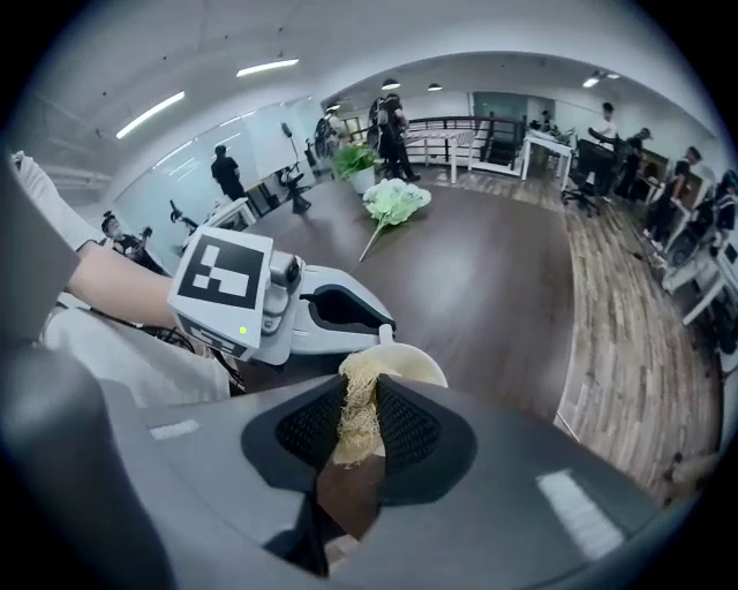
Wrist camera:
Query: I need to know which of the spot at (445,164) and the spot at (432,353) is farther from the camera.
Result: spot at (445,164)
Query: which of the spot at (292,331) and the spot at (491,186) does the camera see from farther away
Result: spot at (491,186)
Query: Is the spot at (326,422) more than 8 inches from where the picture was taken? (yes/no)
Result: No.
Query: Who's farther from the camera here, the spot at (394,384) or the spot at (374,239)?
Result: spot at (374,239)
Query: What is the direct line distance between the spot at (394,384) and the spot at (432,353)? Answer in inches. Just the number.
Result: 5.4
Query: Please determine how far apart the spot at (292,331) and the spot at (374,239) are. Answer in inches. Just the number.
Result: 12.9
